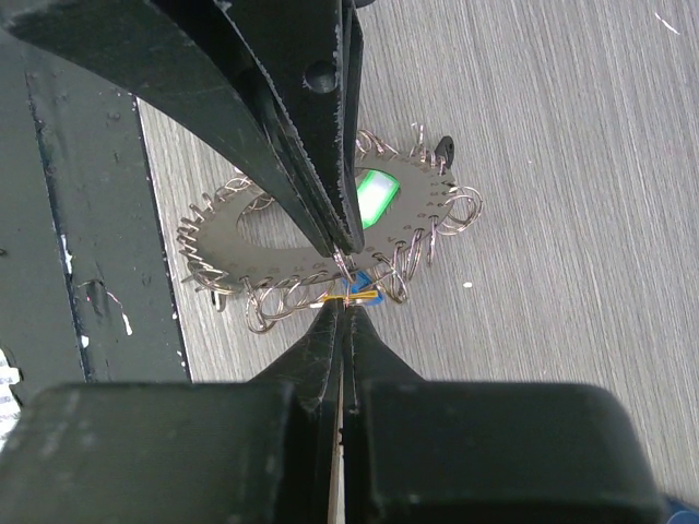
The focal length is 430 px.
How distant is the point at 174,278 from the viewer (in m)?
0.269

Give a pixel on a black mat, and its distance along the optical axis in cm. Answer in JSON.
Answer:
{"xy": [87, 197], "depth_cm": 26.4}

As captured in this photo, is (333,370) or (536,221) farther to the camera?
(536,221)

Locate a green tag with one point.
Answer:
(377, 197)

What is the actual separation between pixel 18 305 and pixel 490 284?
300 millimetres

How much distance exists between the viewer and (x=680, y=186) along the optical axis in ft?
0.995

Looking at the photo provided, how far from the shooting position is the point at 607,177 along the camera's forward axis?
298mm

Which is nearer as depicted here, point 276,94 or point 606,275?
point 276,94

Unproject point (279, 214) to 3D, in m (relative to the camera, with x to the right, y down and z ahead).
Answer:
(-0.047, -0.030, 0.276)

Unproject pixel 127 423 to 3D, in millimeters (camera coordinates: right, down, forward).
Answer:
(-17, 12, 32)

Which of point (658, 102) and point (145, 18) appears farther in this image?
point (658, 102)

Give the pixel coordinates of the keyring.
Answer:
(235, 251)

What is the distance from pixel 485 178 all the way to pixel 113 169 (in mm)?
242

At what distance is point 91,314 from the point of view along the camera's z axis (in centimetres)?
26.4

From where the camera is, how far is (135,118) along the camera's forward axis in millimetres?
268

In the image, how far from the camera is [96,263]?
0.869ft

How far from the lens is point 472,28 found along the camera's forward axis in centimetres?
29.0

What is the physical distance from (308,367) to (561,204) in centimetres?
26.5

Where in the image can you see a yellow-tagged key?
(353, 296)

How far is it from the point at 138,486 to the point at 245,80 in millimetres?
84

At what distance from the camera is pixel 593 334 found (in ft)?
0.970
